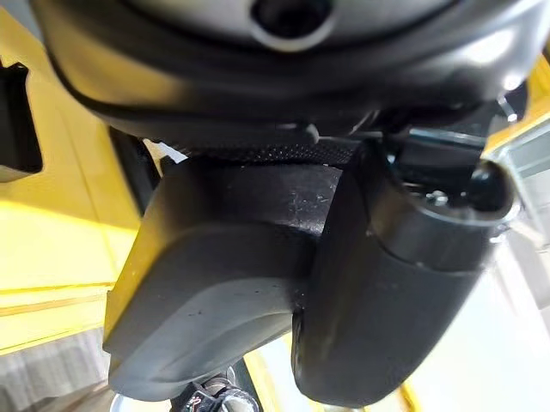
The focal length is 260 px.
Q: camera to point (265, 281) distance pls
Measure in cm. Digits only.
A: 8.8
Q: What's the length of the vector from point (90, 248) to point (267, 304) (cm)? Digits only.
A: 38.1
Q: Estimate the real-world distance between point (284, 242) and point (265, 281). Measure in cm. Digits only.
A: 1.7
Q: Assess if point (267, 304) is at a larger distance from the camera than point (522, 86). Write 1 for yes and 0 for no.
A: 1
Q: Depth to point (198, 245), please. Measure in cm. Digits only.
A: 8.3
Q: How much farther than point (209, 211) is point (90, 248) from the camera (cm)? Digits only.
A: 28.7
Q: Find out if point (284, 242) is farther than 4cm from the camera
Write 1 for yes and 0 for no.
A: 1
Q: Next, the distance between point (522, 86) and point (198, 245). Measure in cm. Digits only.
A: 9.6
